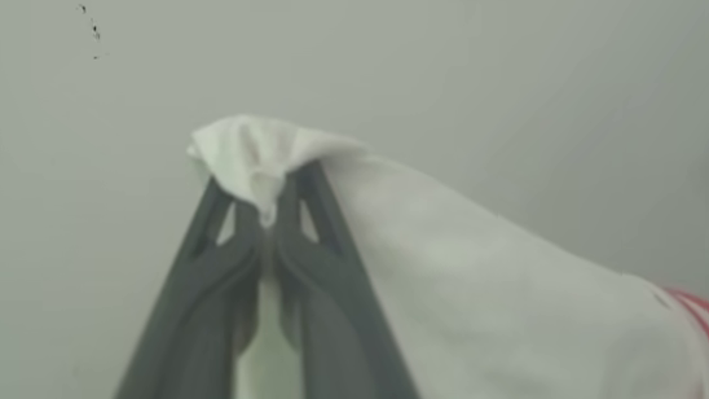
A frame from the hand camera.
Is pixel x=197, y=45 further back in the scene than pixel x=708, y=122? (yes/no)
no
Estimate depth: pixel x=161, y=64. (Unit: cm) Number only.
46.7
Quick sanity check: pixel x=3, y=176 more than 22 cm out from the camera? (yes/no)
yes
